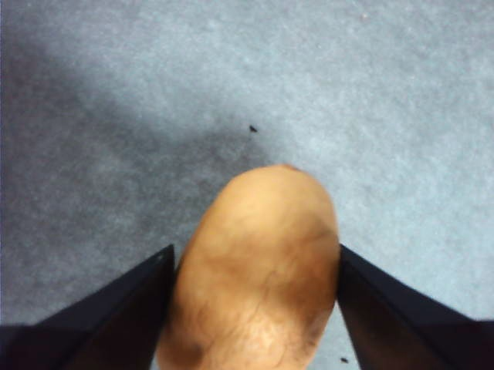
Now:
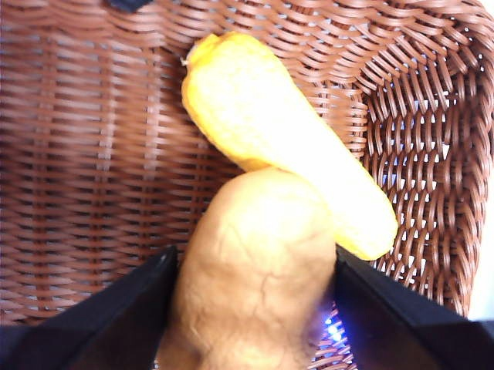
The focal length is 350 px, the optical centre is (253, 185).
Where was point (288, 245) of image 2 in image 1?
moved
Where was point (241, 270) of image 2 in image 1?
moved
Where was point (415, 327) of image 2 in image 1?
on the gripper
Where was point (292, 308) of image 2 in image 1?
moved
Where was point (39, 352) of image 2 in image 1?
on the gripper
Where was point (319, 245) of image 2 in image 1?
moved
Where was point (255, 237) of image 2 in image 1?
moved
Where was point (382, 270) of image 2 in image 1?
on the gripper
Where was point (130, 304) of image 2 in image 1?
on the gripper
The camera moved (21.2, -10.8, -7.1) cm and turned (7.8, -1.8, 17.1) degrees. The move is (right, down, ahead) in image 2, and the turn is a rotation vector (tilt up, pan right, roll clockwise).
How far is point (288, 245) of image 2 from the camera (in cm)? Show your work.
Same point in image 1: it moved, so can't triangulate
Depth ≈ 11.0 cm
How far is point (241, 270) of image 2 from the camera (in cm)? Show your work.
Same point in image 1: it moved, so can't triangulate
Depth ≈ 10.9 cm
